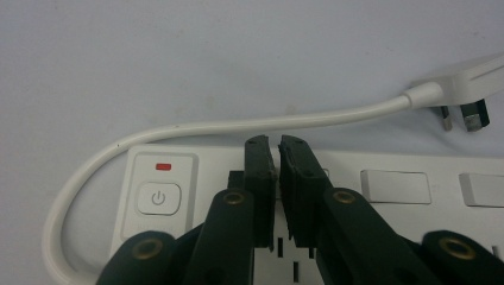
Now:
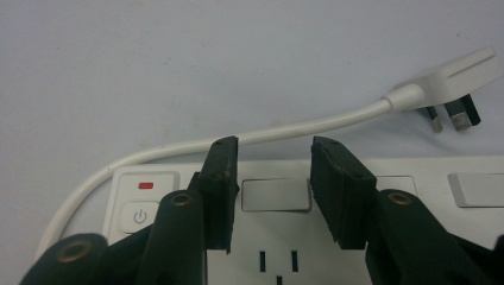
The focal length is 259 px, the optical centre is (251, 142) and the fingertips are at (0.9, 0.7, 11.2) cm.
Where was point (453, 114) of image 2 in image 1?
[466, 115]
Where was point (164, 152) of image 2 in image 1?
[177, 132]
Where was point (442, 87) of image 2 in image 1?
[463, 88]
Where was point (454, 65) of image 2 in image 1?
[478, 68]
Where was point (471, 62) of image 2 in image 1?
[494, 66]
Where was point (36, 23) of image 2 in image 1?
out of view
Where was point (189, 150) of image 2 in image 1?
[203, 131]
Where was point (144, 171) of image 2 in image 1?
[161, 152]
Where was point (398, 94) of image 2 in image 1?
[418, 91]
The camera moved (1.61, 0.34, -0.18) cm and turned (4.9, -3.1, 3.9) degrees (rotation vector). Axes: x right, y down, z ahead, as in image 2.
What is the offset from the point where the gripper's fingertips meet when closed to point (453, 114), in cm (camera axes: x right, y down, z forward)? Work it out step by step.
In image 1: (466, 115)
Lens distortion: small
With the camera's turn undone = (466, 115) rotated by (-4.9, 3.1, -3.9) degrees = (487, 121)
Parallax in x = 487 - 453 = 34 px
Pixels from centre = 487 - 251 = 236 px
Depth = (focal length * move right - pixels from centre * move ahead) / parallax = (259 * 1.61 - 236 * (-0.18)) / 34 = (416.99 - (-42.48)) / 34 = 459.47 / 34 = 13.5 cm
Right of the camera = (x - centre x) * depth / focal length = (453 - 251) * 13.5 / 259 = 10.5 cm
Down from the camera = (y - centre y) * depth / focal length = (114 - 142) * 13.5 / 259 = -1.5 cm
Offset = (right, down, depth) - fingertips = (10.5, -1.5, 13.5) - (0.9, 0.7, 11.2) = (9.6, -2.2, 2.3) cm
Would the fingertips close on that exact spot? no
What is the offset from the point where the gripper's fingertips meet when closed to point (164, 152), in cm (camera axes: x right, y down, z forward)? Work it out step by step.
In image 1: (177, 132)
Lens distortion: small
With the camera's turn undone = (177, 132) rotated by (-4.9, 3.1, -3.9) degrees = (192, 159)
Parallax in x = 192 - 164 = 28 px
Pixels from centre = 192 - 251 = -59 px
Depth = (focal length * move right - pixels from centre * move ahead) / parallax = (259 * 1.61 - (-59) * (-0.18)) / 28 = (416.99 - 10.62) / 28 = 406.37 / 28 = 14.5 cm
Right of the camera = (x - centre x) * depth / focal length = (164 - 251) * 14.5 / 259 = -4.9 cm
Down from the camera = (y - centre y) * depth / focal length = (152 - 142) * 14.5 / 259 = 0.6 cm
Offset = (right, down, depth) - fingertips = (-4.9, 0.6, 14.5) - (0.9, 0.7, 11.2) = (-5.8, -0.1, 3.3) cm
Would the fingertips close on that exact spot? no
